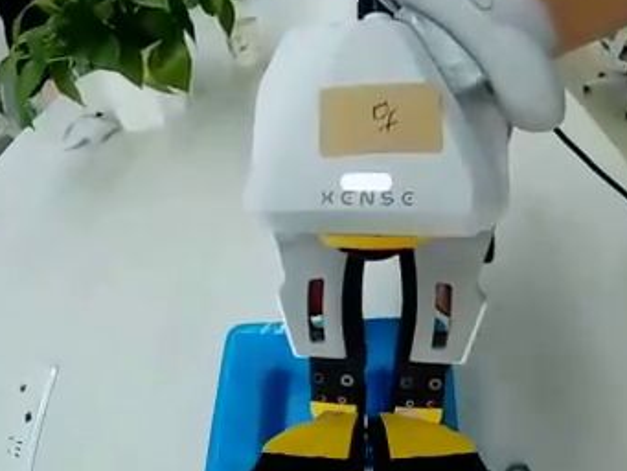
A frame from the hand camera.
- If one arm comes in from the left edge of the photo and another from the right, which arm is farther from the leafy green potted plant, right or left?
- Right.
- Tapping the leafy green potted plant on its right edge sends it which way, away from the centre or toward the centre of the image?
- Away from the centre.
